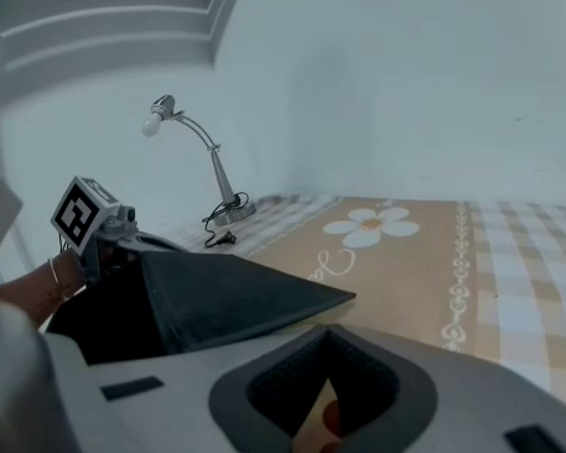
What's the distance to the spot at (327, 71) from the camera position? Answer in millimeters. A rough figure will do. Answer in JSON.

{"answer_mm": 409}

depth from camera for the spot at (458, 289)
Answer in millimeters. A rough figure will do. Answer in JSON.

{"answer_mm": 123}

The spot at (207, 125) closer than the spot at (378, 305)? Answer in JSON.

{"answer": false}

